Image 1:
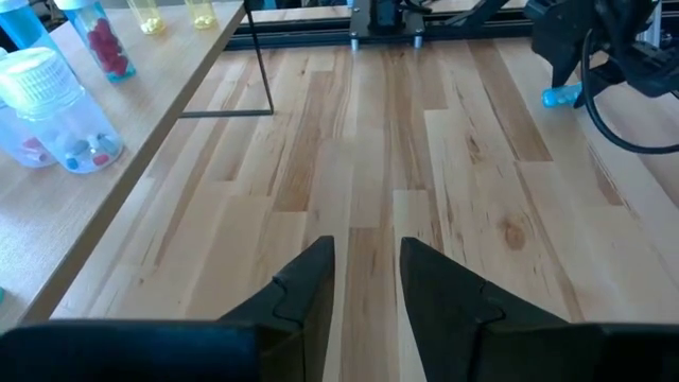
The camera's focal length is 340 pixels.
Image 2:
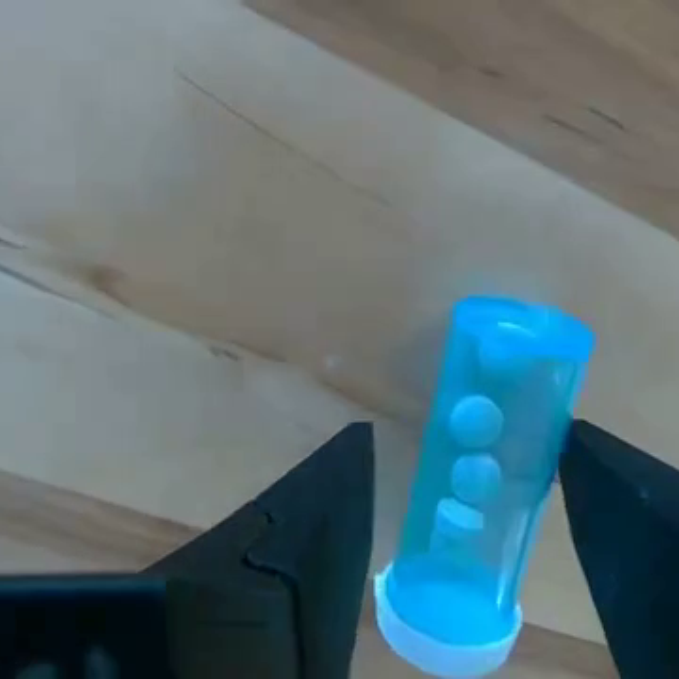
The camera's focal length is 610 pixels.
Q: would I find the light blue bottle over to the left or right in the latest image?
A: right
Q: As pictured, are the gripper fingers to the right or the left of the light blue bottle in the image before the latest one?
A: left
